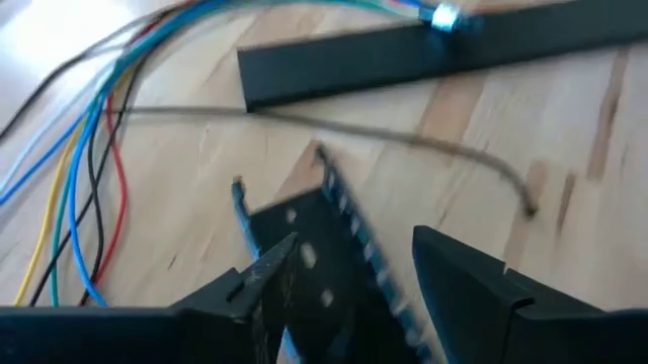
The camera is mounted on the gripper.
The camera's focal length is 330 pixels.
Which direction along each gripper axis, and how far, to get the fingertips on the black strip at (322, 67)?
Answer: Left 0.013 metres, up 0.055 metres and forward 0.150 metres
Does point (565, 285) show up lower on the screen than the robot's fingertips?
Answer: Yes
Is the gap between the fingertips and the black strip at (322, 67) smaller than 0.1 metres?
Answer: No
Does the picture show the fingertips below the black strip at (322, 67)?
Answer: Yes
